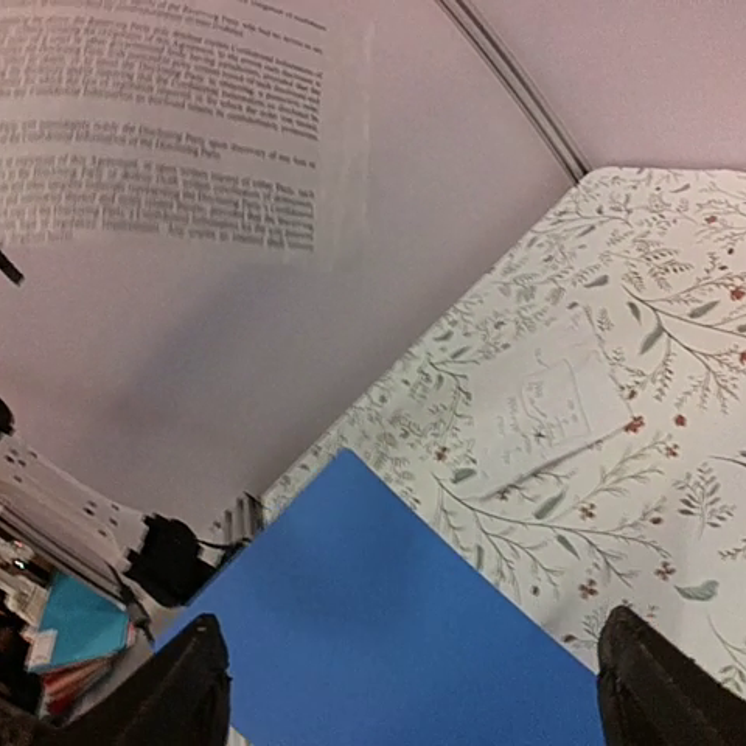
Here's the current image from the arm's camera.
If we drive the gripper forward 13 cm, do the fingertips go past the point where they'd be even with the blue cover at 367,637?
A. Yes
B. No
Answer: A
which way from the blue cover at 367,637 is the gripper in the image, left or right?
A. right
B. left
Answer: A
